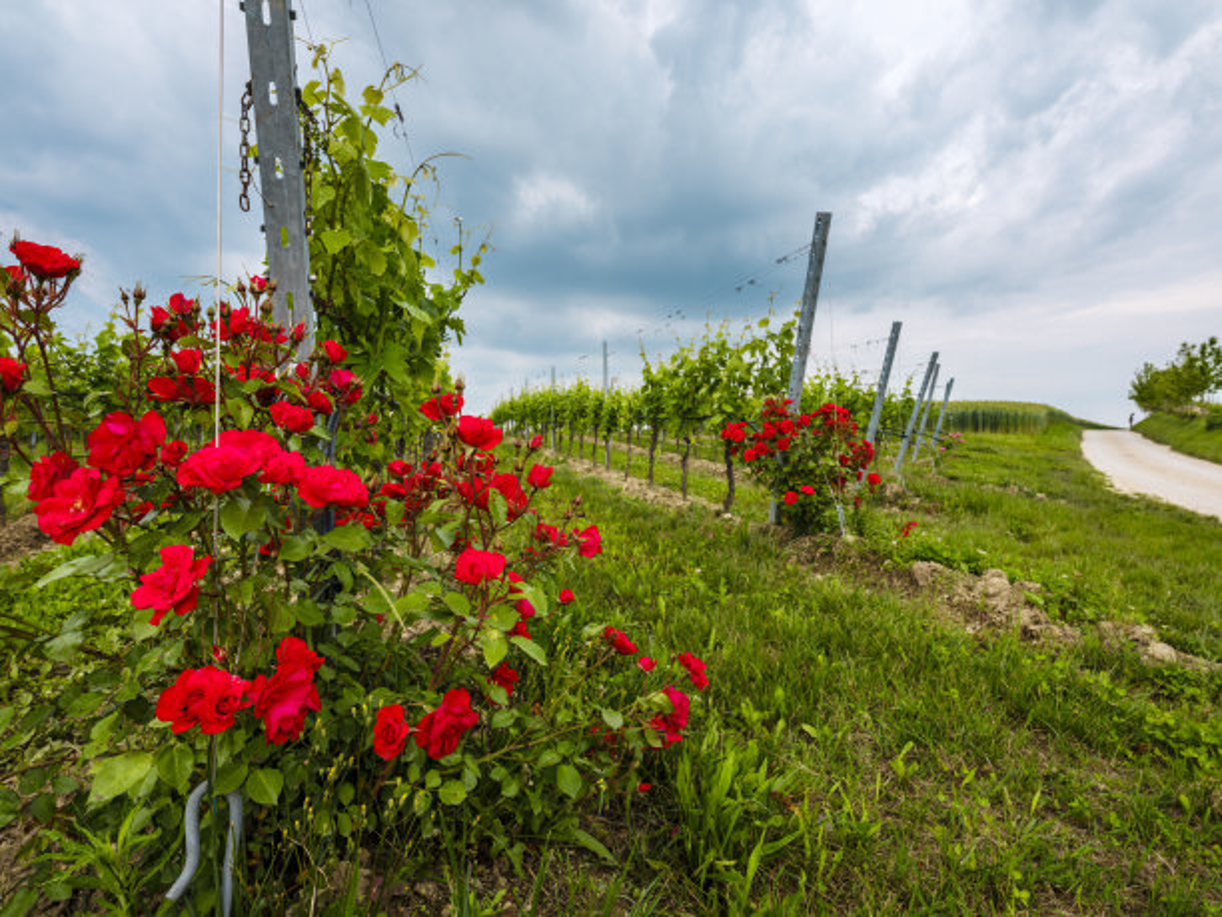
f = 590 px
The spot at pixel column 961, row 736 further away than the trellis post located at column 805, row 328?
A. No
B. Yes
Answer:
A
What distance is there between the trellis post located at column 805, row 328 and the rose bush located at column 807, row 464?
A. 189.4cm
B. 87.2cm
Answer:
B
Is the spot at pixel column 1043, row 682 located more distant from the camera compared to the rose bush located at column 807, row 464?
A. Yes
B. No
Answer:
B
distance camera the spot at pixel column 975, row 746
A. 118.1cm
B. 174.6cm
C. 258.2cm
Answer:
B
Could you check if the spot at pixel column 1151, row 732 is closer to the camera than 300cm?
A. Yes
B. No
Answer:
A
